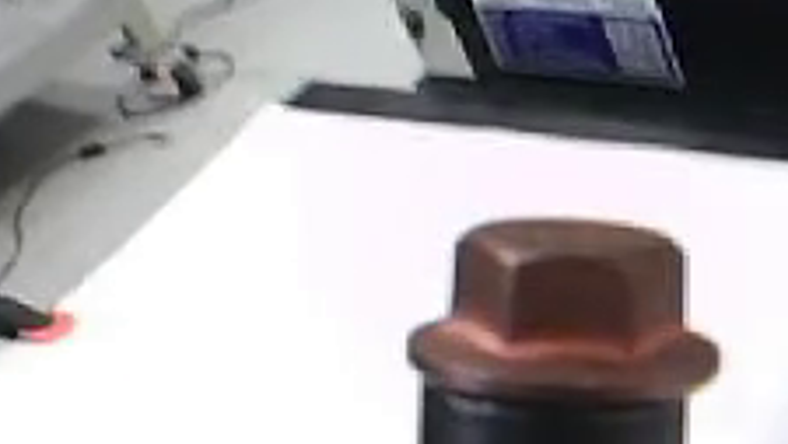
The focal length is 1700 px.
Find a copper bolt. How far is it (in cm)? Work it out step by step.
Position in the image: (565, 305)
Edges: (563, 222), (563, 396)
Size in the image = 396 - 222 = 174 px
Actual size ≈ 1.1 cm
Distance = focal length × actual size / size in the image = 1700 × 1.1 / 174 = 10.7 cm
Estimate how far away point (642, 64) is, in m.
0.816
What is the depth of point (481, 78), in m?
0.894
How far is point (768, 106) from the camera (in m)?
0.755
